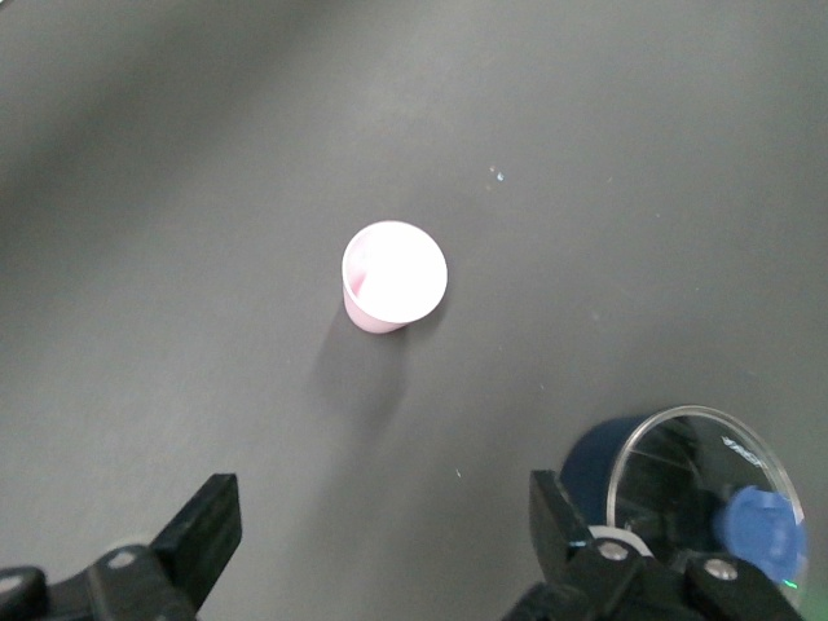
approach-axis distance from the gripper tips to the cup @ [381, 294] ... 10.7 inches
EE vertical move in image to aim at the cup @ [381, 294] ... up
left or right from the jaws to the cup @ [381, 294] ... left
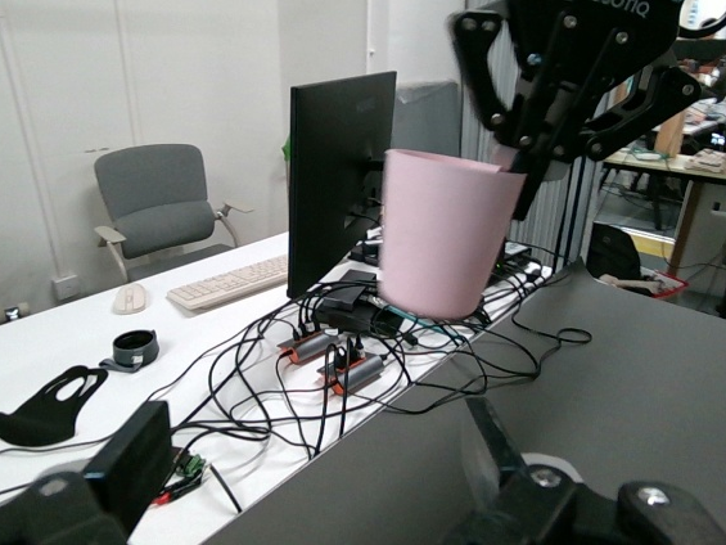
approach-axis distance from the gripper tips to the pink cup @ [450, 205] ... 3.4 inches
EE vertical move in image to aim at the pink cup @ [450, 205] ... up
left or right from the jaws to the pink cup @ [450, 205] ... right
